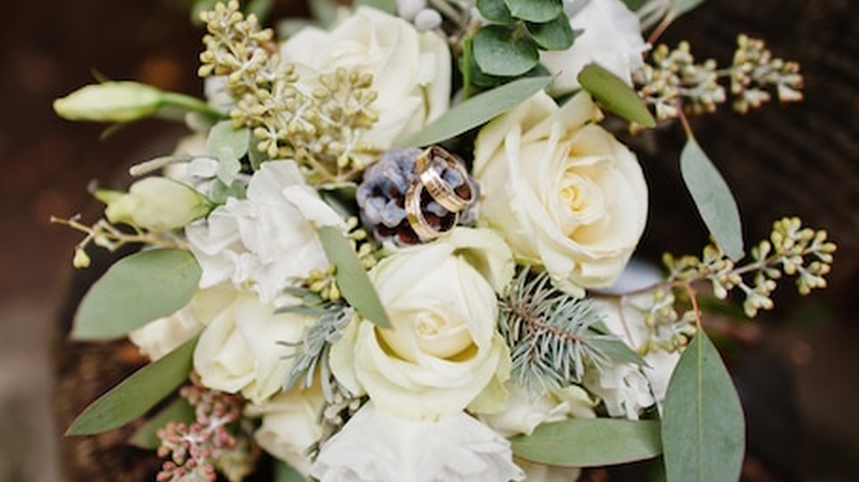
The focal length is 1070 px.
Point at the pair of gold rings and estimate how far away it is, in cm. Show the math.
Location: (437, 191)
Edge pixels: (426, 240), (445, 151)
Apparent span = sqrt((445 - 426)^2 + (240 - 151)^2) = 91 px
Physical span: about 2.9 cm
Depth = focal length * physical span / apparent span = 1070 * 2.9 / 91 = 34.1 cm
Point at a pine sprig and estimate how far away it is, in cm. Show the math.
Location: (552, 334)
Edge pixels: (502, 296), (601, 364)
Apparent span = sqrt((601 - 502)^2 + (364 - 296)^2) = 120 px
Physical span: about 4.0 cm
Depth = focal length * physical span / apparent span = 1070 * 4.0 / 120 = 35.7 cm
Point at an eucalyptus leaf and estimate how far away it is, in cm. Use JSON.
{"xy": [703, 445], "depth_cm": 33.8}
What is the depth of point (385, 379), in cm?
33.5
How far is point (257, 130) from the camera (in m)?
0.355
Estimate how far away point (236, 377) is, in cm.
36.0
